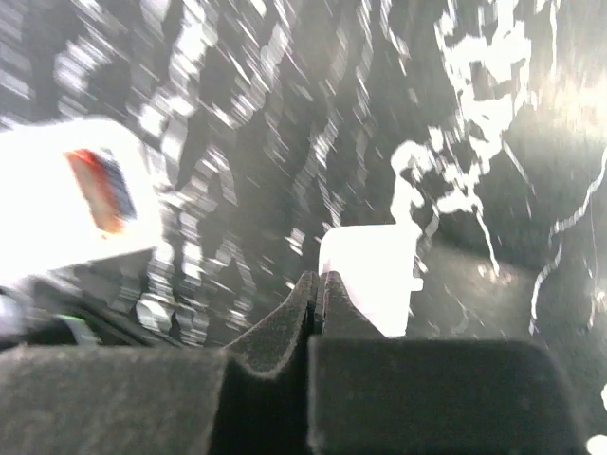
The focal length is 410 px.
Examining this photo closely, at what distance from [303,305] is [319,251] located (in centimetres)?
18.3

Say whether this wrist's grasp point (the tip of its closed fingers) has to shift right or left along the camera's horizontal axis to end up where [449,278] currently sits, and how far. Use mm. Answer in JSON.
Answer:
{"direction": "right", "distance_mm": 83}

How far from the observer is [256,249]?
316 mm

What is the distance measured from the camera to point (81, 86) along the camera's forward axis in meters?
0.387

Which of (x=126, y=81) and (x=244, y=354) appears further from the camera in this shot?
(x=126, y=81)

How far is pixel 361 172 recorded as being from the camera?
0.262 meters

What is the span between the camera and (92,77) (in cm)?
37.7

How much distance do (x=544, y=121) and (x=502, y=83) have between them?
0.030 meters

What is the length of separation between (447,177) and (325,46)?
11.4 centimetres

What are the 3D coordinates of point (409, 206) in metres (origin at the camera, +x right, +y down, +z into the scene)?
(0.066, -0.013, 0.250)

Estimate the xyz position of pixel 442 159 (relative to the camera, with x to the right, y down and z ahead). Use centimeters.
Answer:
(8.2, -4.0, 23.5)

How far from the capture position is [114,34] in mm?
355

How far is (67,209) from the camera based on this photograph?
0.175 metres

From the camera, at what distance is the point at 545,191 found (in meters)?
0.210

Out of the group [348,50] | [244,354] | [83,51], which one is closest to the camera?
[244,354]

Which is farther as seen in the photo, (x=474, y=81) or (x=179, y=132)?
(x=179, y=132)

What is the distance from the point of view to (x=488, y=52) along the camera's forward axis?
0.214 m

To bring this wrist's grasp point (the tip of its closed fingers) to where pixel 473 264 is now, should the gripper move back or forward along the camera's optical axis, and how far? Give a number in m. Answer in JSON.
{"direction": "forward", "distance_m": 0.086}

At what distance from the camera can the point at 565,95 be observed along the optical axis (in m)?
0.198

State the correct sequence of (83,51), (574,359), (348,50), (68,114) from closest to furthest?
(574,359)
(348,50)
(83,51)
(68,114)

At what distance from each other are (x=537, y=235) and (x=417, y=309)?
8.5cm

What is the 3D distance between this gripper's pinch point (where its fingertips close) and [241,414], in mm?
106

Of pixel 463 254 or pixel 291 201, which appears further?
pixel 291 201

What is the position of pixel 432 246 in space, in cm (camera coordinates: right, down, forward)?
(7.9, 1.2, 24.6)

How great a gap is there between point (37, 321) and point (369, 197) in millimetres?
356

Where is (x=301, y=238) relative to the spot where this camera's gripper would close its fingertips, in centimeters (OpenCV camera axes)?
(-0.7, -1.1, 14.4)

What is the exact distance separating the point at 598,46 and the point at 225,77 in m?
0.233
